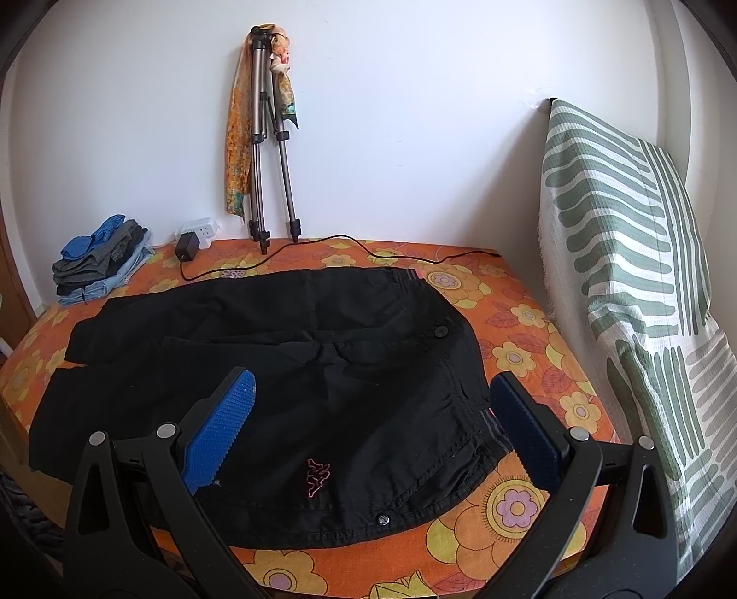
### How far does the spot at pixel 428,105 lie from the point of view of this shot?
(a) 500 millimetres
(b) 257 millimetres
a

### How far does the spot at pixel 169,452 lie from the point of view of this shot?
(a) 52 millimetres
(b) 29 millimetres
a

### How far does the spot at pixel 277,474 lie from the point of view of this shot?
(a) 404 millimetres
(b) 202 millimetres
b

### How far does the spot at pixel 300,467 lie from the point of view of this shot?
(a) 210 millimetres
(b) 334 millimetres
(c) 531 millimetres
a

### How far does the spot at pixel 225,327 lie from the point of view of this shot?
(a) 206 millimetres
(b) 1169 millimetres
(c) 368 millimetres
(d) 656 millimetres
c

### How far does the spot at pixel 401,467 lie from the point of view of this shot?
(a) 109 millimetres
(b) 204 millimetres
b

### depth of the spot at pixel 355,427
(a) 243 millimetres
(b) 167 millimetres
a

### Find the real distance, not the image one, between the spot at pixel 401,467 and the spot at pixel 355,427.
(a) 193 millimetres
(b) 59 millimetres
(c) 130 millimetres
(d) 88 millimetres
b

